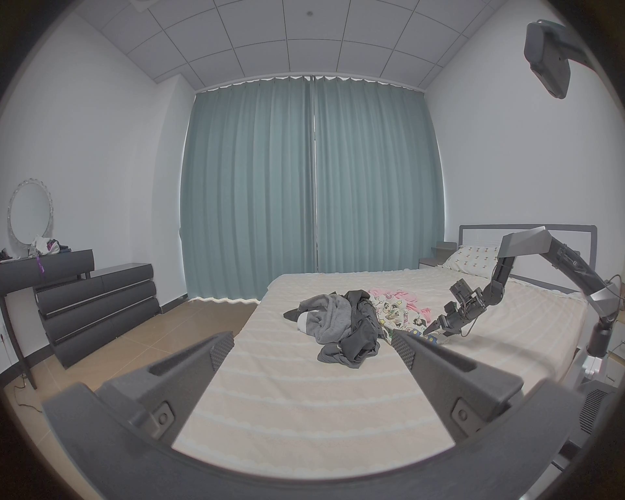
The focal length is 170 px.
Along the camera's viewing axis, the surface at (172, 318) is 137 centimetres out.
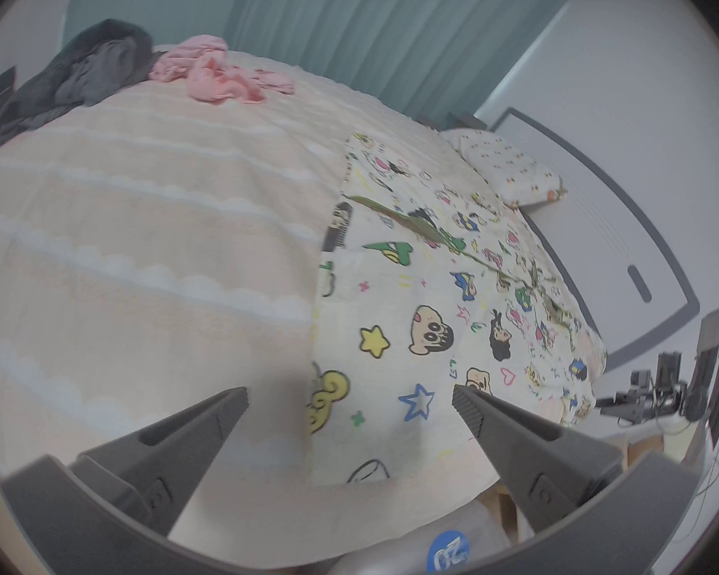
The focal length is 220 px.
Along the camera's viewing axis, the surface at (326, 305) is 14 centimetres out.
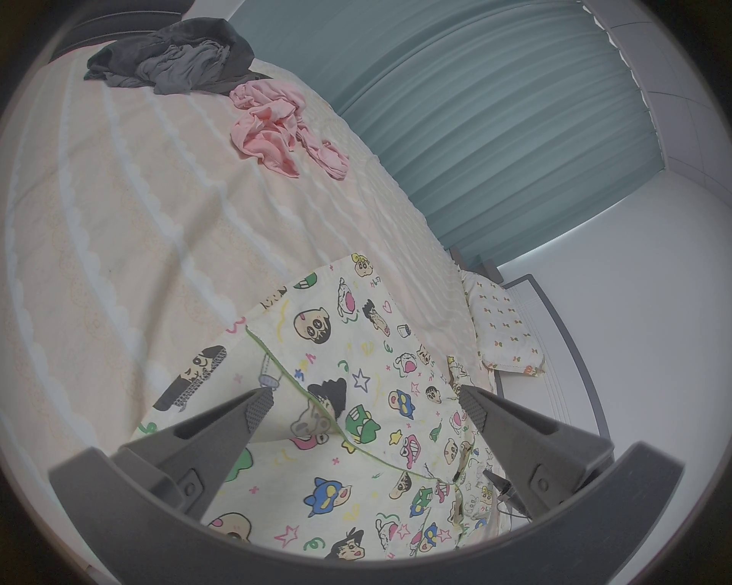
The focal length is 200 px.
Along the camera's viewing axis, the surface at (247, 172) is 22 centimetres out.
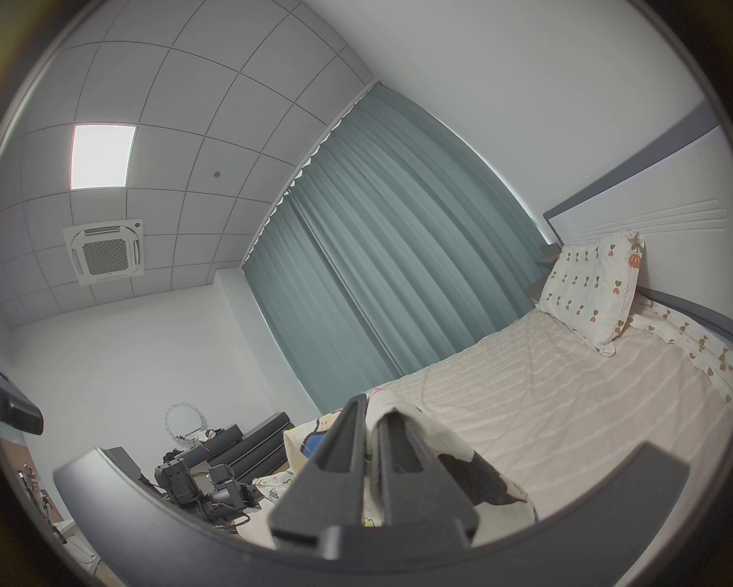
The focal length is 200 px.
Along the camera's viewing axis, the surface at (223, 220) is 205 centimetres out.
